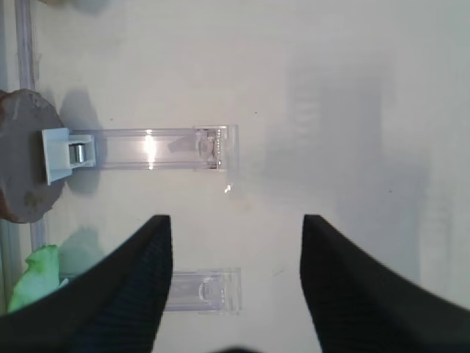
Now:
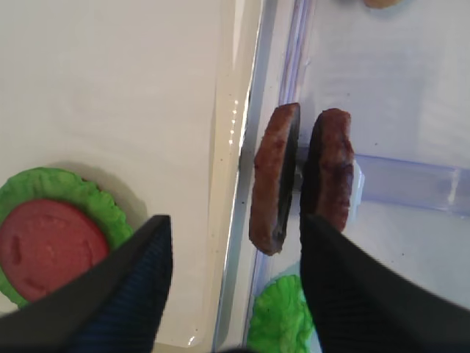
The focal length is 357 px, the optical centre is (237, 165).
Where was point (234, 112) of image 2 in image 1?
out of view
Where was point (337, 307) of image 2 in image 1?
on the gripper
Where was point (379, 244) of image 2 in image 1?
[135, 206]
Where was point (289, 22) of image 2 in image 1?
[16, 26]
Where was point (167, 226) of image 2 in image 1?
on the gripper
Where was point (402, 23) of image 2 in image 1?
[106, 15]
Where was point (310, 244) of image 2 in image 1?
on the gripper
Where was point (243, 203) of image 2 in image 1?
hidden
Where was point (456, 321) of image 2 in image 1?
on the gripper
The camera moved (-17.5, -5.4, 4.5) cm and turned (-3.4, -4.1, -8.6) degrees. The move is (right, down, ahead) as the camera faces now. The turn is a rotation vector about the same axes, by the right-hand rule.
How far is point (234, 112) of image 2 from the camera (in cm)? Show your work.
Same point in image 1: out of view, so can't triangulate
Depth by eye ≈ 26.6 cm
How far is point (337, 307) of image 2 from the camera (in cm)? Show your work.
Same point in image 1: it moves with the camera, so can't triangulate
Depth by eye ≈ 8.7 cm
